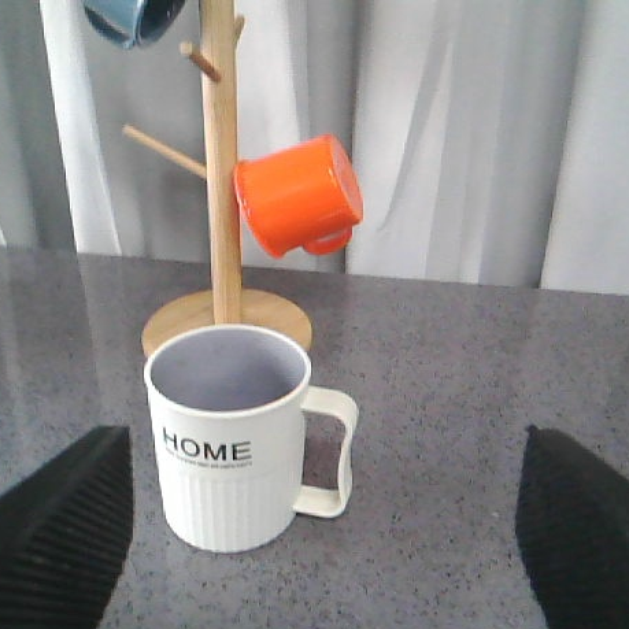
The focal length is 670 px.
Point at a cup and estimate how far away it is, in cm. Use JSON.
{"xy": [230, 393], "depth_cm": 39.8}
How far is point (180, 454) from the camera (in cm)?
32.7
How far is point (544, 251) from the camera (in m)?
0.637
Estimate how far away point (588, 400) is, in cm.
48.7
